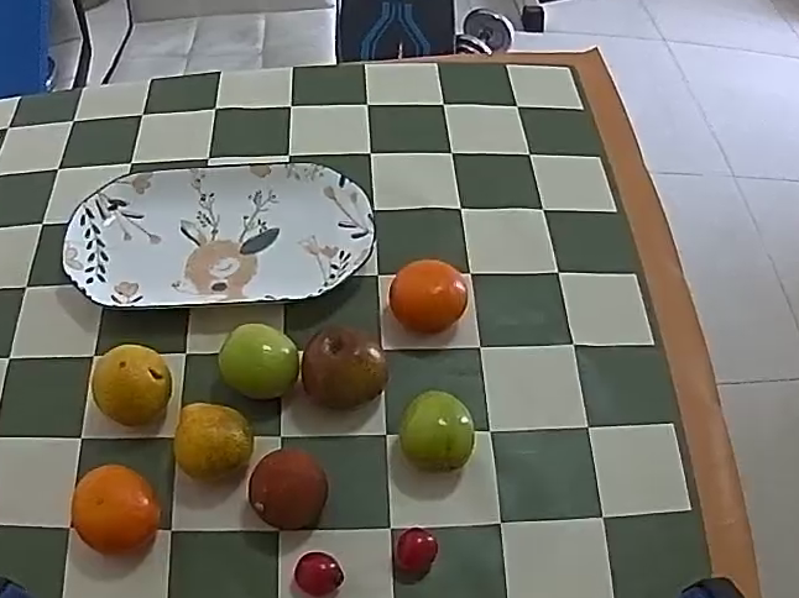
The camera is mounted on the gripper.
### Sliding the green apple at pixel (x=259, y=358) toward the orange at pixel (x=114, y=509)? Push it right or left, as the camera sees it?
left

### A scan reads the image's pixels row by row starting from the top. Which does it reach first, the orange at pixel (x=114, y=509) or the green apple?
the green apple

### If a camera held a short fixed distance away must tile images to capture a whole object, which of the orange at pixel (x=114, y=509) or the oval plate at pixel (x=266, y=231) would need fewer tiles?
the orange

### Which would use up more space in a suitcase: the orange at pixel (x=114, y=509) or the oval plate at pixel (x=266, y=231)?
the oval plate

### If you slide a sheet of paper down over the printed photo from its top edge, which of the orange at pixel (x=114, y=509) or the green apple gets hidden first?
the green apple

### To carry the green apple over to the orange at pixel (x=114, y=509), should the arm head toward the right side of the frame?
no

